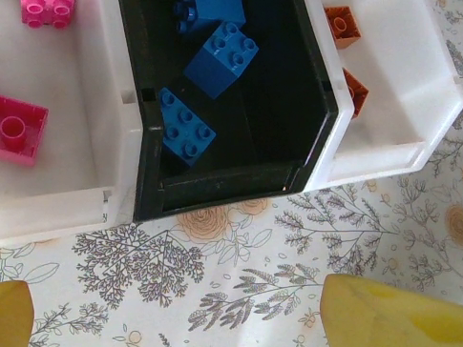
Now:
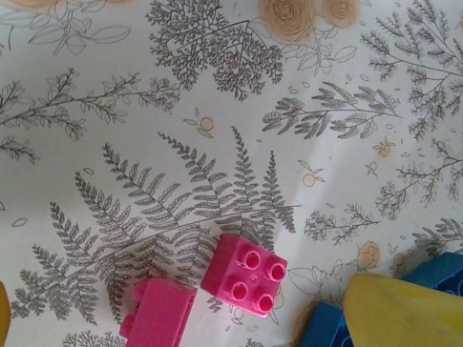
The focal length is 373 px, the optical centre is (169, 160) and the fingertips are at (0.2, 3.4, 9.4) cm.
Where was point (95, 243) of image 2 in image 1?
out of view
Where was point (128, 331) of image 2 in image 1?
out of view
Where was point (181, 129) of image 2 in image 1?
out of view
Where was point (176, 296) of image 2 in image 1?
out of view
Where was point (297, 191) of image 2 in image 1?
out of view
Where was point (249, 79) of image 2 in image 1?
[172, 284]
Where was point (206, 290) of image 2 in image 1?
out of view
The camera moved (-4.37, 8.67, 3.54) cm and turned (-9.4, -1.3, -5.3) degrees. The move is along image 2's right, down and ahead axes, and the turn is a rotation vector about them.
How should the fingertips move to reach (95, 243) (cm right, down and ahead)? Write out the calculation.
In image 1: out of view, so can't triangulate
Depth by eye: about 18.0 cm
Right of the camera = (x - centre x) * depth / focal length = (95 - 169) * 18.0 / 373 = -3.6 cm
Down from the camera = (y - centre y) * depth / focal length = (243 - 160) * 18.0 / 373 = 4.0 cm
Offset = (right, down, depth) - fingertips = (-3.6, 4.0, 18.0) - (0.2, 3.4, 9.4) = (-3.8, 0.6, 8.6) cm
Between the fingers? no
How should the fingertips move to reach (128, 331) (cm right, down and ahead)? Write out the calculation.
In image 1: out of view, so can't triangulate
Depth by eye: about 16.1 cm
Right of the camera = (x - centre x) * depth / focal length = (128 - 169) * 16.1 / 373 = -1.8 cm
Down from the camera = (y - centre y) * depth / focal length = (331 - 160) * 16.1 / 373 = 7.4 cm
Offset = (right, down, depth) - fingertips = (-1.8, 7.4, 16.1) - (0.2, 3.4, 9.4) = (-2.0, 4.0, 6.7) cm
Between the fingers? no
